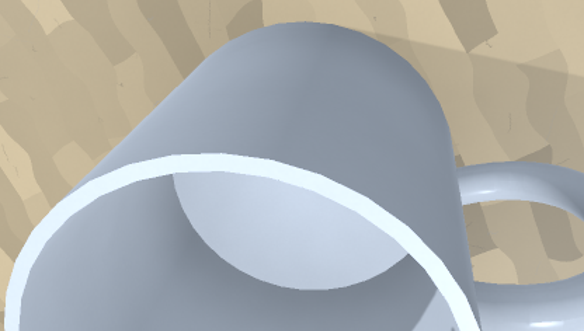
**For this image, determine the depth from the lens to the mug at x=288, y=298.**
22.5 centimetres

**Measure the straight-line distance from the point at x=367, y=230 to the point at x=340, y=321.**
3.0 centimetres

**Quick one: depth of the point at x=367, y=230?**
21.8 centimetres

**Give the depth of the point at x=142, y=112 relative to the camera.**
21.9 centimetres

